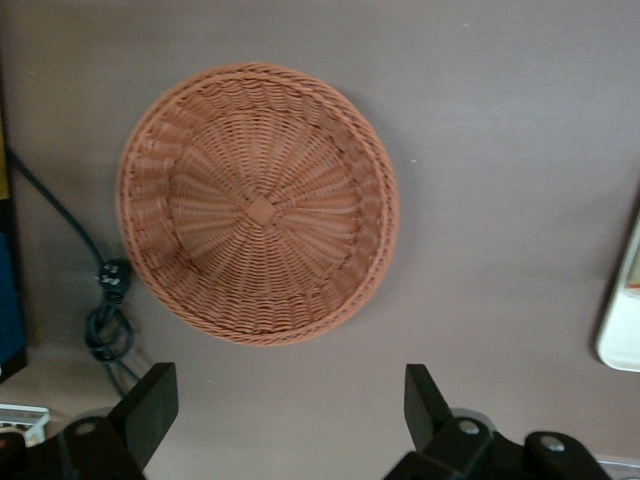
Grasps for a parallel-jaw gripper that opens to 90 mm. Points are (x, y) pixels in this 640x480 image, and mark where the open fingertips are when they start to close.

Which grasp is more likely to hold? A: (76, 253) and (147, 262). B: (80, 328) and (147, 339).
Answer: B

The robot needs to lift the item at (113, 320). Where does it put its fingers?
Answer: [[86, 303], [133, 309]]

